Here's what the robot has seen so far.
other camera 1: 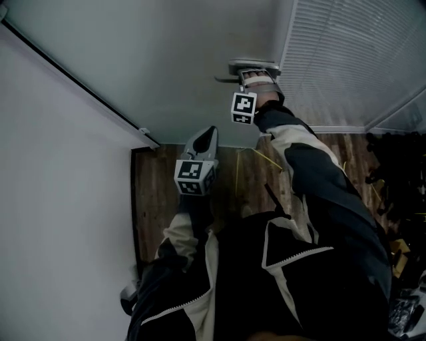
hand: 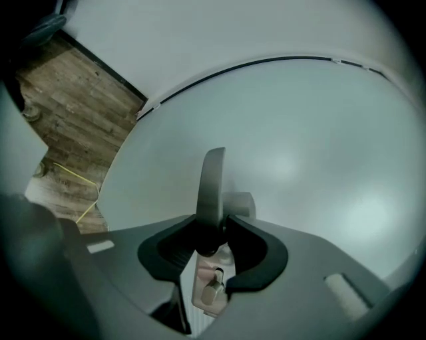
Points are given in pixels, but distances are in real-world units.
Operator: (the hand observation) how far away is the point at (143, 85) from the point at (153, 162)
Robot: 0.889 m.
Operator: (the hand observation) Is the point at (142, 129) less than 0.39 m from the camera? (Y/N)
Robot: N.
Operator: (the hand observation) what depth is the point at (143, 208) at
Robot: 0.370 m.
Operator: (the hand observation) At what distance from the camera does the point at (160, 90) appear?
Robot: 0.766 m.
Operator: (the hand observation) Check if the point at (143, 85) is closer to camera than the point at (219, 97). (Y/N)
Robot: N.
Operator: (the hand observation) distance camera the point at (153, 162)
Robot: 0.442 m.
